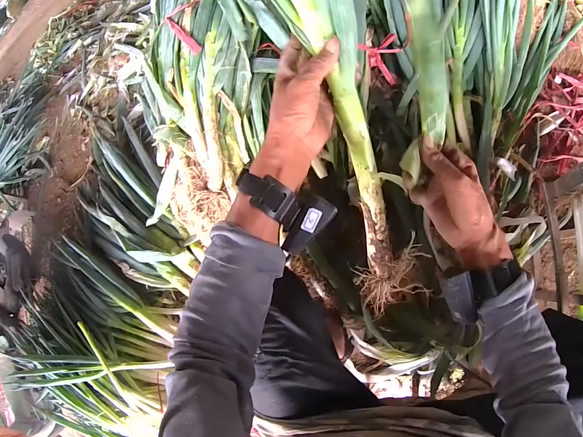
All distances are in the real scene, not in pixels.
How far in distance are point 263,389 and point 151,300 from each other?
25.55 inches

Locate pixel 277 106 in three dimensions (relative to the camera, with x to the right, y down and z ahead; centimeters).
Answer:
(-1.7, -11.9, 31.4)

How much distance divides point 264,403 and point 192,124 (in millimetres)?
575

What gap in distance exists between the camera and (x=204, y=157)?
2.156 ft

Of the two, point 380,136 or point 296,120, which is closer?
point 296,120

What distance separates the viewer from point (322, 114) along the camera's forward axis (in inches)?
13.40

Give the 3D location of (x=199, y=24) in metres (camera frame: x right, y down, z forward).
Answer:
(-0.238, -0.462, 0.611)

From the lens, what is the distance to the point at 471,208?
0.290 metres

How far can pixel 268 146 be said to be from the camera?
318 mm

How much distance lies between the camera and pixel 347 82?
1.067 ft

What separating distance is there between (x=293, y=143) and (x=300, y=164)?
0.025 metres

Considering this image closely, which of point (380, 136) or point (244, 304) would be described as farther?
point (380, 136)

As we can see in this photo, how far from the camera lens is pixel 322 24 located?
29.3 cm

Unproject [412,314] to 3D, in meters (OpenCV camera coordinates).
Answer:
(0.266, 0.215, 0.626)

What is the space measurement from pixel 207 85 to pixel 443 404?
82.5cm

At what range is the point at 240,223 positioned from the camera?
1.036ft

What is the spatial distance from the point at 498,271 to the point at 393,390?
0.559 meters

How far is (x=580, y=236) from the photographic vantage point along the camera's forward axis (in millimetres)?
438

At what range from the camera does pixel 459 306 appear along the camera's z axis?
0.297 meters

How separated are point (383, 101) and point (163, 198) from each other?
0.661 m
